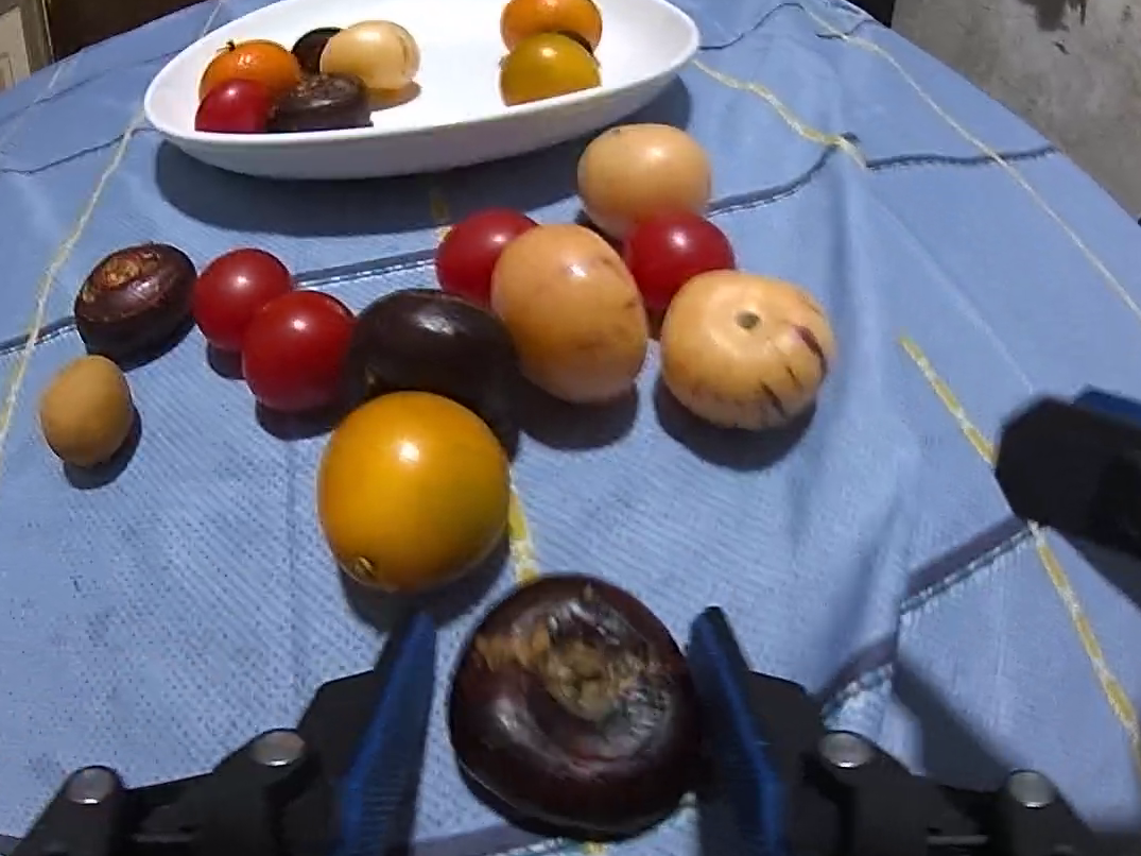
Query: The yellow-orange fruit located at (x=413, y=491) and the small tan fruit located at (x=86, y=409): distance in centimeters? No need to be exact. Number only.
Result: 10
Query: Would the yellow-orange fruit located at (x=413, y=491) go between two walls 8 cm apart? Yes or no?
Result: Yes.
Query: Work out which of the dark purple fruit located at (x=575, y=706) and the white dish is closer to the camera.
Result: dark purple fruit
